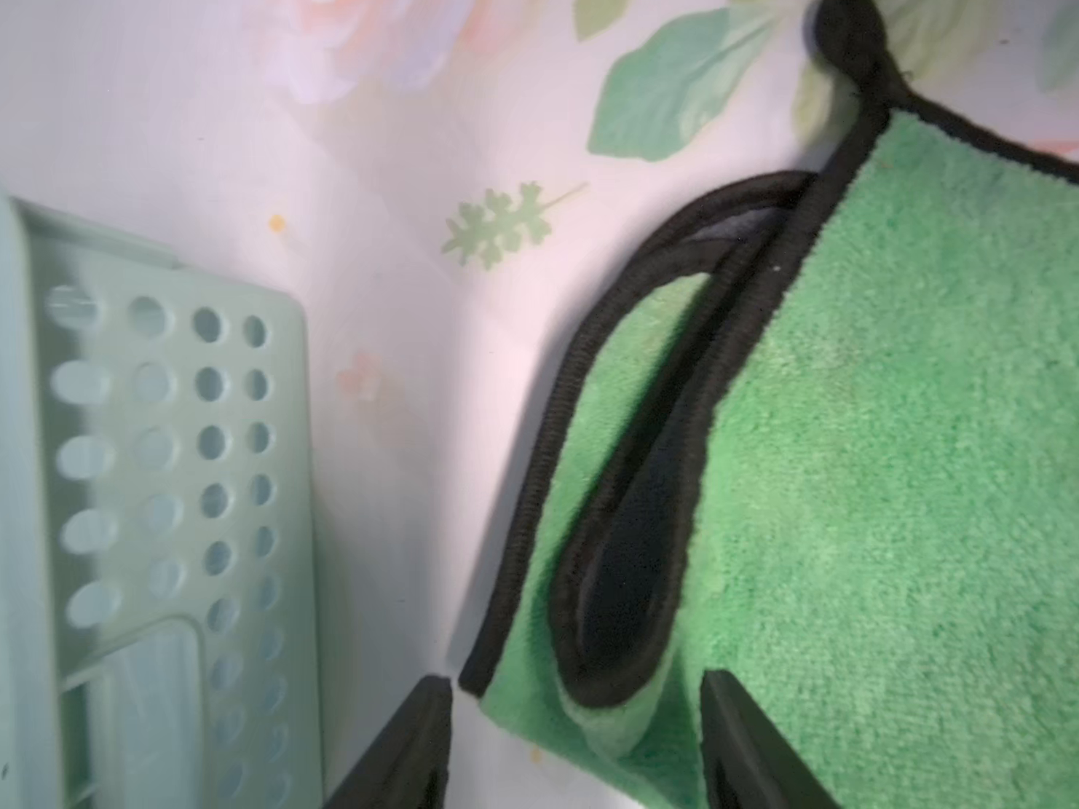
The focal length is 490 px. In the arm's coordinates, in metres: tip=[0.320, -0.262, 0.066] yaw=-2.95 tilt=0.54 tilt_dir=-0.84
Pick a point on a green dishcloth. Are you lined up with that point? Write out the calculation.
Green dishcloth: at (957, 395)
Where the gripper would land: (616, 601)
Error right in the image ~ 0.076 m
Error up in the image ~ 0.048 m
Image right, in the arm's axes = (cos(yaw), sin(yaw)) = (cos(-2.95), sin(-2.95)) = (-0.982, -0.190)
Image up, in the arm's axes = (-sin(yaw), cos(yaw)) = (0.190, -0.982)
Move = error right * image right + error up * image up = 0.076 * (-0.982, -0.190) + 0.048 * (0.190, -0.982) = (-0.066, -0.062) m
New position = tip + move = (0.320, -0.262) + (-0.066, -0.062) = (0.254, -0.324) m
Length of the move = sqrt((-0.066)**2 + (-0.062)**2) = 0.091 m
Lined up (within 0.02 m)? 0.091 >= 0.02, so no
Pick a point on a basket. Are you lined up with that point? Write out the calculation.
Basket: at (103, 546)
Where the gripper would land: (616, 601)
Error right in the image ~ -0.096 m
Error up in the image ~ 0.022 m
Image right, in the arm's axes = (cos(yaw), sin(yaw)) = (cos(-2.95), sin(-2.95)) = (-0.982, -0.190)
Image up, in the arm's axes = (-sin(yaw), cos(yaw)) = (0.190, -0.982)
Move = error right * image right + error up * image up = -0.096 * (-0.982, -0.190) + 0.022 * (0.190, -0.982) = (0.098, -0.003) m
New position = tip + move = (0.320, -0.262) + (0.098, -0.003) = (0.418, -0.265) m
Length of the move = sqrt(0.098**2 + (-0.003)**2) = 0.098 m
Lined up (within 0.02 m)? 0.098 >= 0.02, so no
